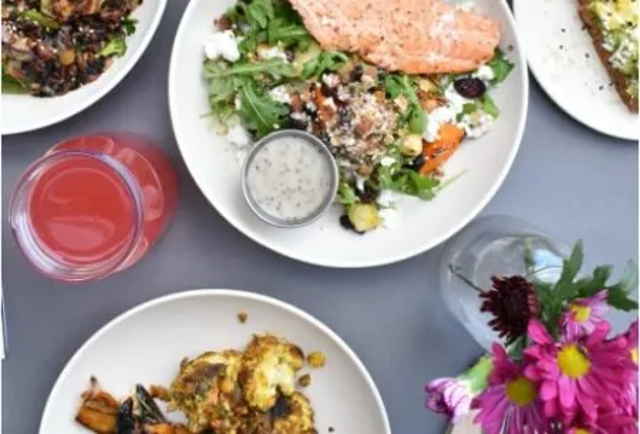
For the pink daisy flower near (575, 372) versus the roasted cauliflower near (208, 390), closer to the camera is the pink daisy flower.
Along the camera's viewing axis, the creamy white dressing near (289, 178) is 1093 mm out.
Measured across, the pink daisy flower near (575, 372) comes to 60 mm.
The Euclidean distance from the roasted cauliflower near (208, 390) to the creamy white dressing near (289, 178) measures 163 mm.
